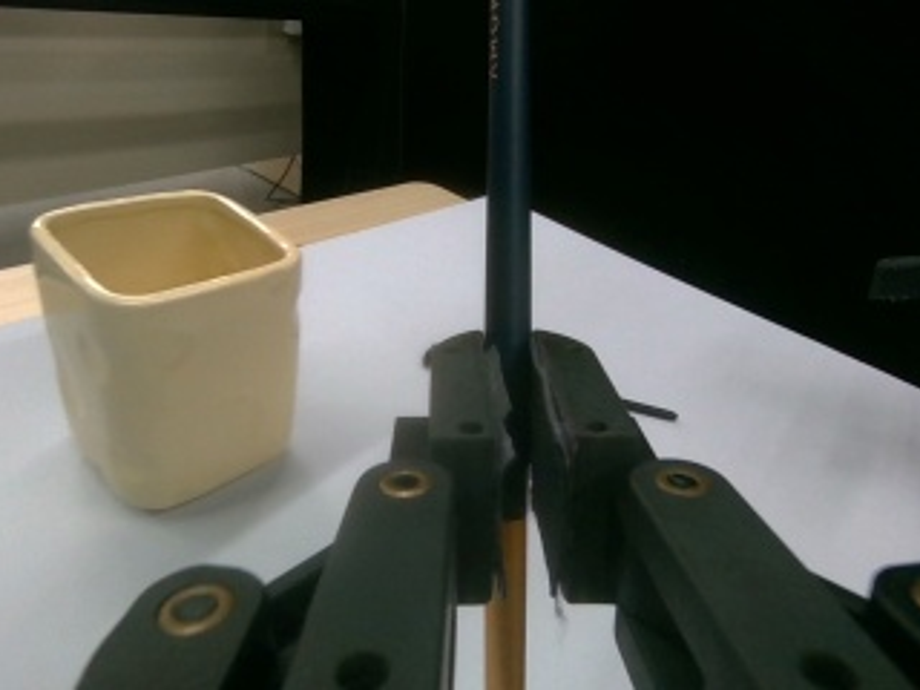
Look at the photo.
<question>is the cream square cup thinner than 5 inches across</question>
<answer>yes</answer>
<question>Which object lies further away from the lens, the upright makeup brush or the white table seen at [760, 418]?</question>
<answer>the white table</answer>
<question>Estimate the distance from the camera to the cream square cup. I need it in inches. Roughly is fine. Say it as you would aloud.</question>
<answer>nine inches</answer>
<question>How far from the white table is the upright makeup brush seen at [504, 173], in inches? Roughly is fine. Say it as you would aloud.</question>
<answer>fifteen inches</answer>
